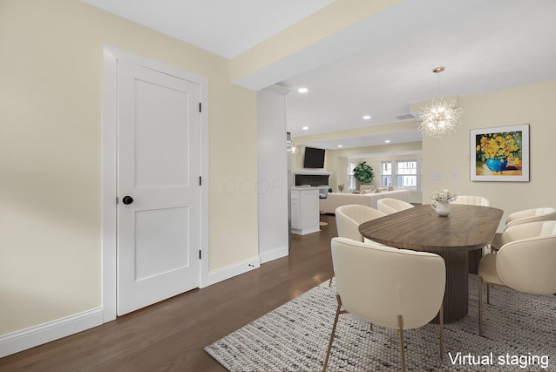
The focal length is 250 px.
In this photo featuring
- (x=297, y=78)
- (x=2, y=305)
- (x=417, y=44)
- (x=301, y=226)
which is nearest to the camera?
(x=2, y=305)

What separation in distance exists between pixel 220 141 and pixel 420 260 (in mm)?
2232

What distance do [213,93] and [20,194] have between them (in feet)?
5.87

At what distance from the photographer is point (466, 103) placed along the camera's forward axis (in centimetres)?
431

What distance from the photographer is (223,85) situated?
2758mm

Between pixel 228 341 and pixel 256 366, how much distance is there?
31cm

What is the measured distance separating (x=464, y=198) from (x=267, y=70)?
133 inches

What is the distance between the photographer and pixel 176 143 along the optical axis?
2368mm

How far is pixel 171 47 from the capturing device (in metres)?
2.35

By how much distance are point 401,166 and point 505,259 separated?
411 inches

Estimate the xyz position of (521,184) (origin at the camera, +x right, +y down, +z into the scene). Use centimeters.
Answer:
(380, -3, 386)

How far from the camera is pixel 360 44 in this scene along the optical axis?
2.05m

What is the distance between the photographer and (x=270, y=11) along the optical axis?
203 centimetres

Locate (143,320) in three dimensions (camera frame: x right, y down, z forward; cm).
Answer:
(-107, 107, 197)

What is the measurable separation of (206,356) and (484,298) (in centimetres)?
240

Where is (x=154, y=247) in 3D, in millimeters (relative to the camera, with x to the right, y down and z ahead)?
(-1116, 560, 2240)

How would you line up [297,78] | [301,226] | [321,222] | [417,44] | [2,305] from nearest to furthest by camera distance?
[2,305] < [417,44] < [297,78] < [301,226] < [321,222]

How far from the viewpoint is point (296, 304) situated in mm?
2164

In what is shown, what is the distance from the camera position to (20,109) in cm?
163

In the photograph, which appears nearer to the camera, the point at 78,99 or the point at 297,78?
the point at 78,99

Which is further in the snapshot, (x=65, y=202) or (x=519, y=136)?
(x=519, y=136)

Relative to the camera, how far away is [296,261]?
3.34 metres
